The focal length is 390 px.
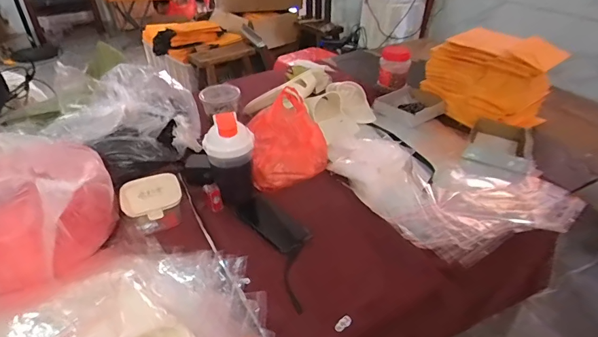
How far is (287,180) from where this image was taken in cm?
89.4

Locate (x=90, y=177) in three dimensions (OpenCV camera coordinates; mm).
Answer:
(-355, 16, 658)

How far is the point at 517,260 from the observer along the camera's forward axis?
2.762 feet

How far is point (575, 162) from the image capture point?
1.01 meters

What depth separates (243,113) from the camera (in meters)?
1.22

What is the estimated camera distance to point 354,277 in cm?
63.6

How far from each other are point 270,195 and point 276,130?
0.498 ft

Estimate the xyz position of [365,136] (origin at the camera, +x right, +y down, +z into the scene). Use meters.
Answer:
(0.190, -0.093, 1.113)

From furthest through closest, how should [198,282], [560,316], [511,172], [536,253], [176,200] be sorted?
[560,316]
[511,172]
[536,253]
[176,200]
[198,282]

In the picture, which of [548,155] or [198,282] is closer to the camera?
[198,282]

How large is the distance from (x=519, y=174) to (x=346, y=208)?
1.685 ft

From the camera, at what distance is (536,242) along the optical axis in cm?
81.2

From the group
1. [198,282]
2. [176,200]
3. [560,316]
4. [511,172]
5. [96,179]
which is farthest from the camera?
[560,316]

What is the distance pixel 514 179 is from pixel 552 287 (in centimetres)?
94.0

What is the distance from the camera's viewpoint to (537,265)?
871 mm

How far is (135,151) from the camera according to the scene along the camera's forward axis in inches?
35.76

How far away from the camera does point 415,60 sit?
1911 millimetres

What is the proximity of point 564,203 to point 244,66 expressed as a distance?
228.0 centimetres

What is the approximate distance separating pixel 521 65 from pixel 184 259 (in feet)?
3.40

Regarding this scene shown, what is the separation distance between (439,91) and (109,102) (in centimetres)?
98.1

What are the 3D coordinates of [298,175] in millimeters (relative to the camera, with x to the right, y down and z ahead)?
(-1, 17, 901)

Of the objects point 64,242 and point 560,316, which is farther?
point 560,316

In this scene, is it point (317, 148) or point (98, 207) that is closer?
point (98, 207)
